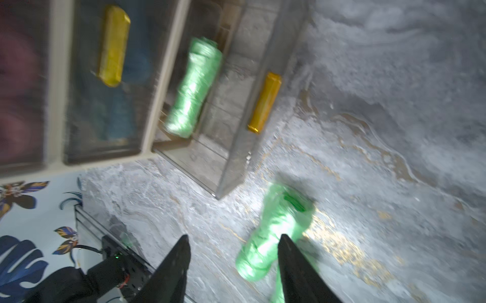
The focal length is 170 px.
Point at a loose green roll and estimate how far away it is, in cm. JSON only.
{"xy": [276, 231], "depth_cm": 17.6}
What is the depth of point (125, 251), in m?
0.414
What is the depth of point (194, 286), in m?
0.302
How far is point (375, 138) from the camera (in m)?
0.154
